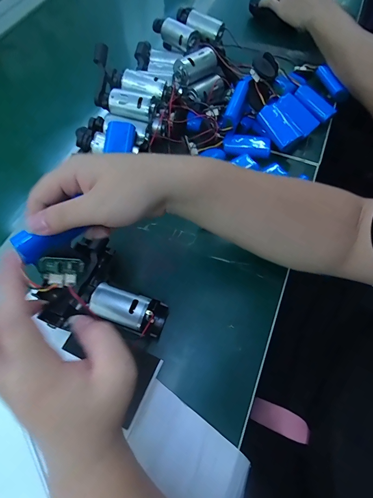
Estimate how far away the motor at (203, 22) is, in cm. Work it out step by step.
Endpoints: (176, 13), (223, 33)
True span ≈ 8.5 cm
Apparent span = √((223 - 176)² + (33 - 13)²) = 51 px
Focal length ≈ 300 px
Distance from the camera = focal length · true span / apparent span = 300 · 8.5 / 51 = 50.0 cm
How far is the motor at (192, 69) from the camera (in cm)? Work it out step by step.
Endpoints: (173, 77), (216, 56)
True span ≈ 7.0 cm
Apparent span = √((216 - 173)² + (77 - 56)²) = 48 px
Distance from the camera = focal length · true span / apparent span = 300 · 7.0 / 48 = 43.8 cm
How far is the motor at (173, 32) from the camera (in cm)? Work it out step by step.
Endpoints: (153, 22), (197, 44)
True span ≈ 8.3 cm
Apparent span = √((197 - 153)² + (44 - 22)²) = 49 px
Distance from the camera = focal length · true span / apparent span = 300 · 8.3 / 49 = 50.8 cm
